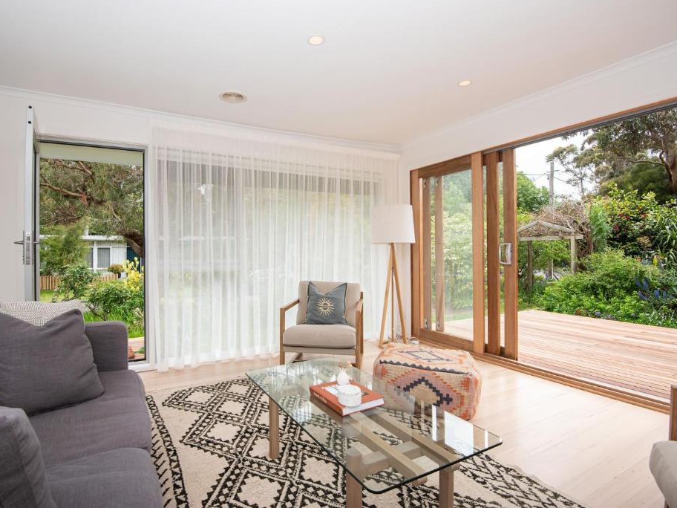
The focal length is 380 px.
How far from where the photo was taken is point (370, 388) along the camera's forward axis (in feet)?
7.00

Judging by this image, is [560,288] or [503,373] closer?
[503,373]

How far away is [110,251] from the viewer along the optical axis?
13.0 feet

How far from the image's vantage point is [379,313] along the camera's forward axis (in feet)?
16.2

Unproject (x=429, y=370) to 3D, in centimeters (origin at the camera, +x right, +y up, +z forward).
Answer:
(63, -80, 267)

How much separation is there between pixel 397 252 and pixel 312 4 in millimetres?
3326

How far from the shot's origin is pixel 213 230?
392 cm

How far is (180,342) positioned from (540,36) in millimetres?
3898

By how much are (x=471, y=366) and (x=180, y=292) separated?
2751 mm

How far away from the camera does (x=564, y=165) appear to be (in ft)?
13.9

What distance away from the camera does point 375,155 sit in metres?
4.88

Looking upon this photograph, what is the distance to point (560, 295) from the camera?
470cm

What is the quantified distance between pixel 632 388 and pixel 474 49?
10.0 ft

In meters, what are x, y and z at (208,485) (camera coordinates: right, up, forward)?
(-0.64, -1.15, 1.87)

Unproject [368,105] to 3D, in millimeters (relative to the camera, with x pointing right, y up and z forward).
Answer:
(284, 1420, 3668)

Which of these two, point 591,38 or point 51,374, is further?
point 591,38

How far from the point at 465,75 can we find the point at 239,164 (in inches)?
92.2

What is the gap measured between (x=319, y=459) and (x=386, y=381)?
81 cm

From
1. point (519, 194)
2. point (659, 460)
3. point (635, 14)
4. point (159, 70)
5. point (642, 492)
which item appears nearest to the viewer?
point (659, 460)

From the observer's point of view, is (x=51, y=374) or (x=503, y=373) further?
(x=503, y=373)

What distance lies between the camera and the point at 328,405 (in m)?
1.90

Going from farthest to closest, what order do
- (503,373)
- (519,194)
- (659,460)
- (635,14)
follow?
(519,194), (503,373), (635,14), (659,460)

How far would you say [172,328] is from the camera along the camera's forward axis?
3.71 meters
